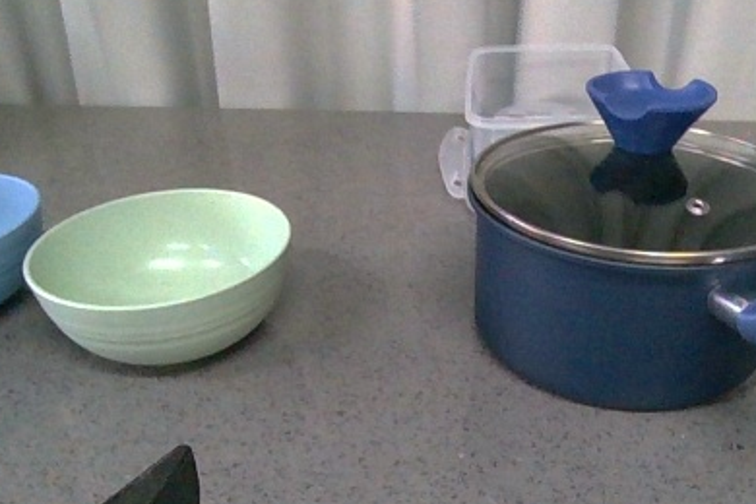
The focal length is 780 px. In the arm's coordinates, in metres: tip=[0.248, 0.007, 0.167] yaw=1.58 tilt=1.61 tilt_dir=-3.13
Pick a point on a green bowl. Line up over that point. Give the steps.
Green bowl: at (159, 272)
Going straight down, the gripper lands: below the picture
Error right in the picture ≈ -0.179 m
Error up in the picture ≈ 0.332 m
Picture right, in the arm's axes = (cos(yaw), sin(yaw)) = (cos(1.58), sin(1.58)) = (-0.009, 1.000)
Picture up, in the arm's axes = (-sin(yaw), cos(yaw)) = (-1.000, -0.009)
Move = error right × picture right + error up × picture up = -0.179 × (-0.009, 1.000) + 0.332 × (-1.000, -0.009) = (-0.330, -0.182) m
Target = tip + move = (0.248, 0.007) + (-0.330, -0.182) = (-0.082, -0.175) m
Distance to move = √((-0.330)² + (-0.182)²) = 0.377 m
Lined up before moving (within 0.02 m)? 0.377 ≥ 0.02, so no
